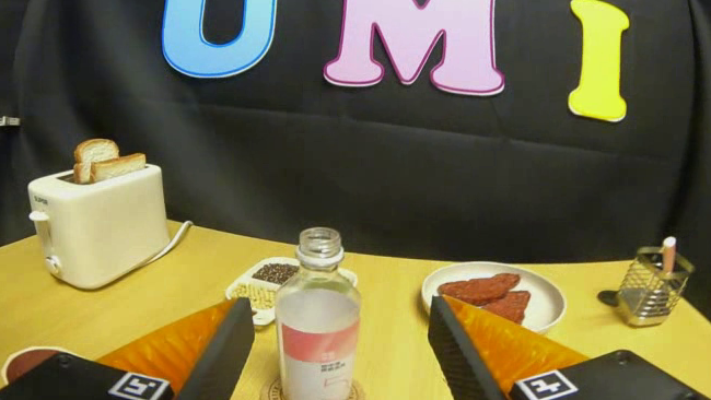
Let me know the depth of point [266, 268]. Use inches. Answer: About 18.9 in.
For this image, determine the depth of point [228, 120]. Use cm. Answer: About 70.1 cm from the camera.
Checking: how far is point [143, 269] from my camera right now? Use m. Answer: Maybe 0.488 m.
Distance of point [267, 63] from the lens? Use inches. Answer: It's roughly 25.6 in from the lens.
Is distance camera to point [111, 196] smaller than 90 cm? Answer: Yes
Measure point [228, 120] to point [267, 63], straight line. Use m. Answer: Best guess: 0.161 m.
